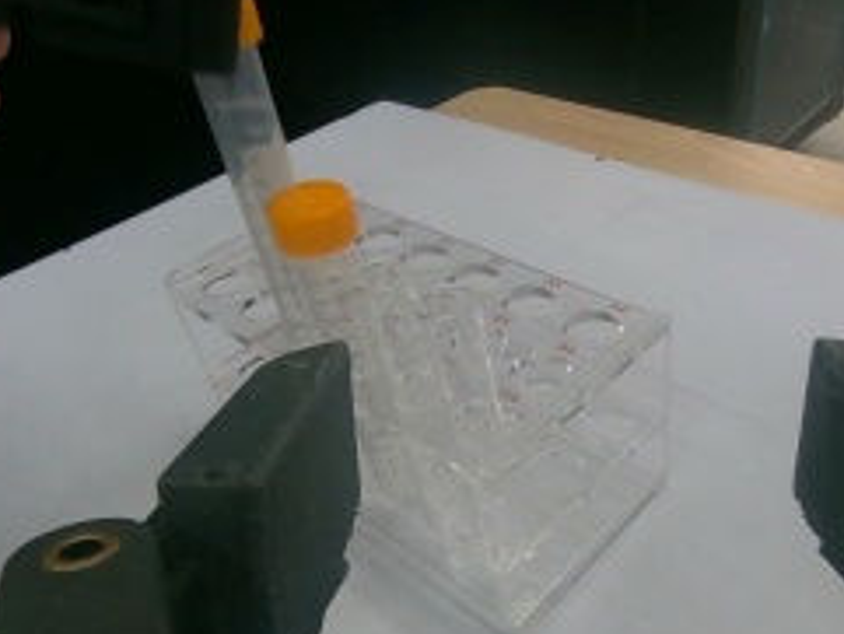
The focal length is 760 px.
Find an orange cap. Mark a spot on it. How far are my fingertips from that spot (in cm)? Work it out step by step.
Where the fingertips would meet: pixel (585, 447), depth ≈ 11.2 cm
Orange cap: pixel (309, 211), depth ≈ 18.2 cm
Ahead = object depth - fingertip depth = 18.2 - 11.2 = 7.0 cm
Right of the fingertips ≈ -6.0 cm
Down from the fingertips ≈ -5.2 cm
Straight-line distance = sqrt(ahead^2 + right^2 + down^2) = sqrt(7.0^2 + (-6.0)^2 + (-5.2)^2) = 10.6 cm
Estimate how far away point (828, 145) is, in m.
1.957
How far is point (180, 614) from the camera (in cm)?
6.7
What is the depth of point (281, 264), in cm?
20.2
